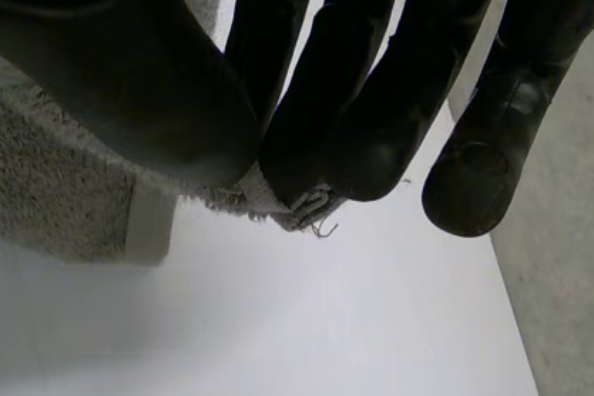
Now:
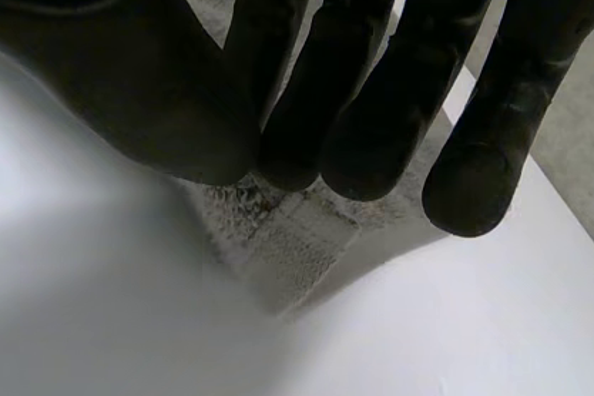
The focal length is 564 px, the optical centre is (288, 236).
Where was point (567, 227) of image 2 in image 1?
[483, 258]
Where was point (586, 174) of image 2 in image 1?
[513, 220]
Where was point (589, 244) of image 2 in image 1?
[496, 277]
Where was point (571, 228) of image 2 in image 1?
[486, 260]
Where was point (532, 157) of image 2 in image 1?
hidden
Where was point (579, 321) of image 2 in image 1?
[460, 330]
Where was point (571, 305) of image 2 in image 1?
[459, 316]
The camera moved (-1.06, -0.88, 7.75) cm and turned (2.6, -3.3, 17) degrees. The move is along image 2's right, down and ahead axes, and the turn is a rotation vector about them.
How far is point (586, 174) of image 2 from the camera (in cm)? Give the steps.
Same point in image 1: (513, 220)
Lens distortion: small
Corrected for the turn = (513, 220) rotated by (-2.6, 3.3, -17) degrees = (539, 174)
Disparity in x = 539 − 586 = -47 px
Pixels from centre = 539 − 288 = 251 px
Depth = (focal length × move right − pixels from centre × move ahead) / disparity = (564 × (-1.06) − 251 × 7.75) / (-47) = (-597.84 − 1945.25) / (-47) = -2543.09 / (-47) = 54.1 cm
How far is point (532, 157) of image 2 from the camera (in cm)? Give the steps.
Same point in image 1: hidden, so can't triangulate
Depth by eye ≈ 56.0 cm
